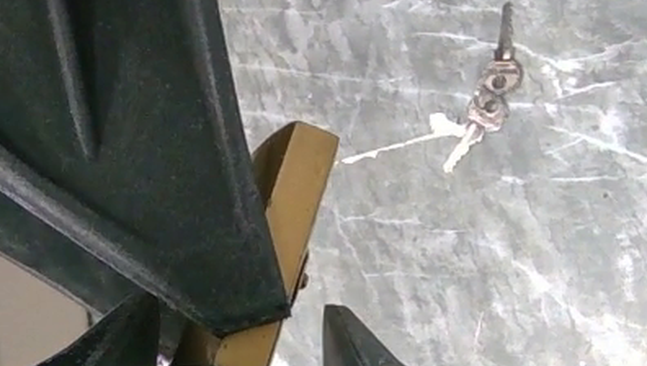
(1) What's the depth of the point at (580, 203) in this frame? Give it in m.
Solution: 0.339 meters
(2) What is the depth value of the point at (368, 138)? Give it in m.
Solution: 0.401 meters
(3) In this picture, how far from the camera is the point at (525, 26)? Give it in m.
Solution: 0.357 meters
(4) is the point at (533, 169) behind the point at (90, 276) depth-wise
Solution: Yes
(5) The point at (580, 203) from the point at (533, 311), distance? Give it in m.
Solution: 0.056 meters
(6) The point at (533, 311) is how far from the camera? Give it in m.
Solution: 0.348 meters
(7) Give the depth of the point at (544, 175) relative to the camera. Give it in m.
Solution: 0.349 meters
